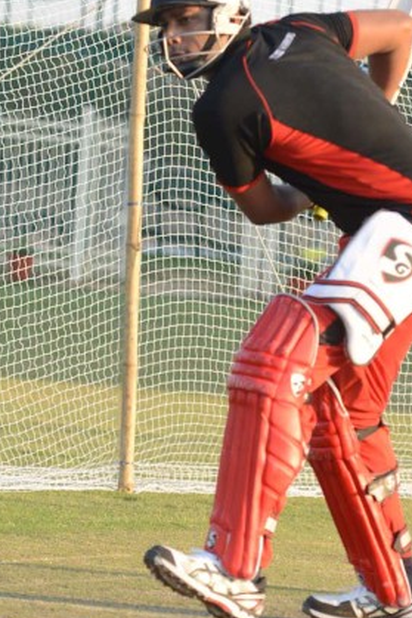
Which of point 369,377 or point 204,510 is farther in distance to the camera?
point 204,510

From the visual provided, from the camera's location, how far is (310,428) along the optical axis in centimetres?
441

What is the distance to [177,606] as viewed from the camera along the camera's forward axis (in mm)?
5117

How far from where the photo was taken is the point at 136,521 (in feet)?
25.1

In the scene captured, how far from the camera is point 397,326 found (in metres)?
4.48

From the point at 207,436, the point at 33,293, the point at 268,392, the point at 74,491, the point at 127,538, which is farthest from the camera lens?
the point at 33,293

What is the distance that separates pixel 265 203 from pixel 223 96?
45 cm

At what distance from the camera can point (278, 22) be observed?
460 centimetres

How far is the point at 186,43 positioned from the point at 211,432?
23.3ft

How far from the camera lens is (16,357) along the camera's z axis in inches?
594

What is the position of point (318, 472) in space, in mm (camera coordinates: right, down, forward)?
(333, 484, 4727)

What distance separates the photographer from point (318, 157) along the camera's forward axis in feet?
14.5

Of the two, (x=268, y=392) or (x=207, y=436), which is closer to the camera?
(x=268, y=392)

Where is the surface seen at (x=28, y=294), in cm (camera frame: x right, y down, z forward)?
(-207, -16, 1860)

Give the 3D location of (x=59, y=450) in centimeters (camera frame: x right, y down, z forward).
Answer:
(-94, 90, 1023)

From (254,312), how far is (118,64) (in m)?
3.04

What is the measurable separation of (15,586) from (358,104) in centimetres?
213

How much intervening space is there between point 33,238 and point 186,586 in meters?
14.0

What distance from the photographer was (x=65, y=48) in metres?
14.1

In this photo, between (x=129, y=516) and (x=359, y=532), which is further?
(x=129, y=516)

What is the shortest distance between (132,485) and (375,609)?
158 inches

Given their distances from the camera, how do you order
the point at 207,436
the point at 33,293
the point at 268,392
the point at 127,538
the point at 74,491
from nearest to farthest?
the point at 268,392
the point at 127,538
the point at 74,491
the point at 207,436
the point at 33,293

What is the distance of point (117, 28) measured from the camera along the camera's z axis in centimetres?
1091
